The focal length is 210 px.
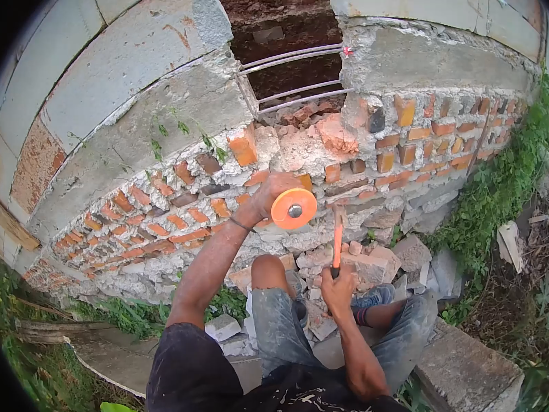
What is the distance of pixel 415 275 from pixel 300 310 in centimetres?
86.2

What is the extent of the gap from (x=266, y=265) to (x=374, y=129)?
1.439 feet

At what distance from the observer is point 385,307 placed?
53.1 centimetres

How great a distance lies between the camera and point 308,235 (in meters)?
0.874

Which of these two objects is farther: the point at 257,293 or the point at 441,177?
the point at 441,177

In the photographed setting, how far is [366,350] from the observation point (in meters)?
0.346

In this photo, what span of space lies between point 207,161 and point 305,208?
0.263 metres

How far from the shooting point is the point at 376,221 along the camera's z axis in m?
0.892

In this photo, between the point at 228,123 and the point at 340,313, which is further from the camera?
the point at 228,123

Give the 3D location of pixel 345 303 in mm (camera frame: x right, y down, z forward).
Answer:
(146, 205, 393)

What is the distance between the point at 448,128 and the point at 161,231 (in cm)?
99.7

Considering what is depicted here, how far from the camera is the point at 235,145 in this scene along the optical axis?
44.1 cm

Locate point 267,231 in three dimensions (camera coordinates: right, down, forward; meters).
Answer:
(-0.028, 0.097, 0.808)

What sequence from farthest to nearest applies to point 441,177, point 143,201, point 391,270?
point 391,270 → point 441,177 → point 143,201

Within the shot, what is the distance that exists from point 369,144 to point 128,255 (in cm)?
104.5

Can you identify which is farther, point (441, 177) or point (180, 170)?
point (441, 177)

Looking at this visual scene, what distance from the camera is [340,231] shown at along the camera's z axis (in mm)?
413

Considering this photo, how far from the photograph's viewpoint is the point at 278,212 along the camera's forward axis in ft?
1.135

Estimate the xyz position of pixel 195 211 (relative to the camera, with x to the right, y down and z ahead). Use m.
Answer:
(-0.238, 0.014, 0.605)

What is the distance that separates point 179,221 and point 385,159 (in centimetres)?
66.0

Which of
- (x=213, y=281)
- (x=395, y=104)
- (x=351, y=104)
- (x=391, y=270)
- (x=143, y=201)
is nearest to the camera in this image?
(x=213, y=281)

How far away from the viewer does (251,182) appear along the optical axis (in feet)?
1.753

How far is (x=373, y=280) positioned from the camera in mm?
851
